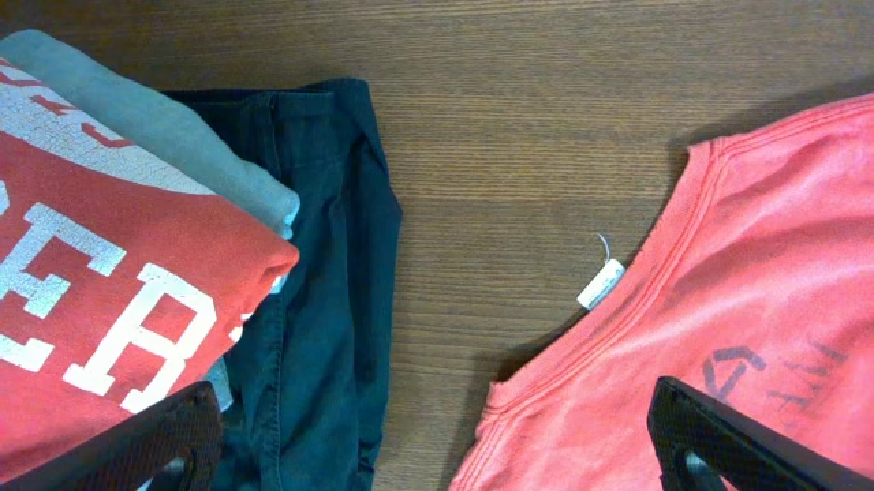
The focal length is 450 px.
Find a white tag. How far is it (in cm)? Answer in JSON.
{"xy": [608, 277], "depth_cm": 26.2}
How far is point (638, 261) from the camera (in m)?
0.259
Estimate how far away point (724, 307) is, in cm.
25.2
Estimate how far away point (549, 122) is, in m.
0.274
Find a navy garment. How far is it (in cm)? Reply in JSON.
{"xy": [307, 359], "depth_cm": 23.2}
